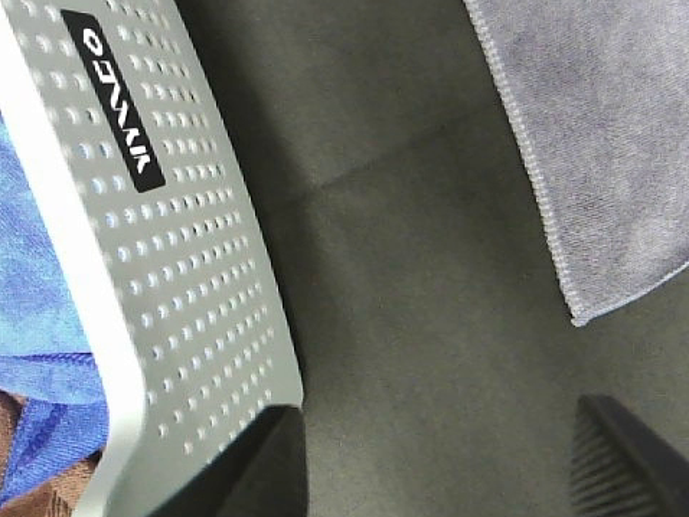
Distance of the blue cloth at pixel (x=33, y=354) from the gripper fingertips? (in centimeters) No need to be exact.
Roughly 25cm
